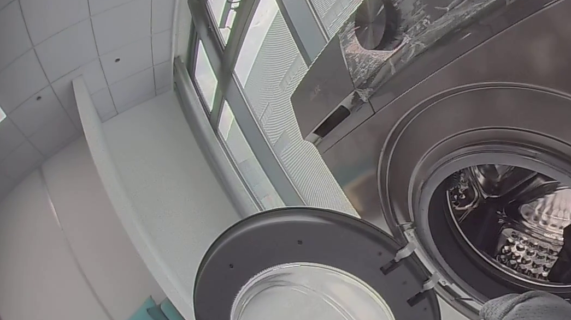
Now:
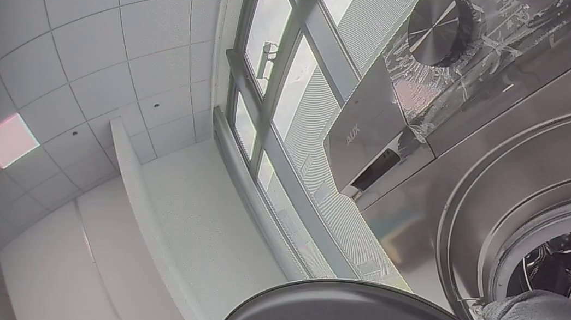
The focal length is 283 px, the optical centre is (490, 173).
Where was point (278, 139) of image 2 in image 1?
[239, 88]
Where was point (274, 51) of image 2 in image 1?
[237, 0]
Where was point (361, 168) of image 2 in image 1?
[321, 119]
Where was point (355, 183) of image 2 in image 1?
[316, 131]
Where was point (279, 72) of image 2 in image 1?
[242, 21]
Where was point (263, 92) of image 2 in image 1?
[225, 41]
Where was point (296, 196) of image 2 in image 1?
[258, 146]
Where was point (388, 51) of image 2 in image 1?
[341, 31]
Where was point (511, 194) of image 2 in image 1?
[426, 140]
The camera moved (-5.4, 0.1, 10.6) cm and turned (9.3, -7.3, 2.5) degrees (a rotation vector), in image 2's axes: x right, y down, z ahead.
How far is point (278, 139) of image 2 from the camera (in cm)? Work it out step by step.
In image 1: (239, 88)
Lens distortion: too large to triangulate
Depth by eye ≈ 227.9 cm
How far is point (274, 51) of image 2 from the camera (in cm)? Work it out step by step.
In image 1: (237, 0)
Lens distortion: too large to triangulate
Depth by eye ≈ 170.9 cm
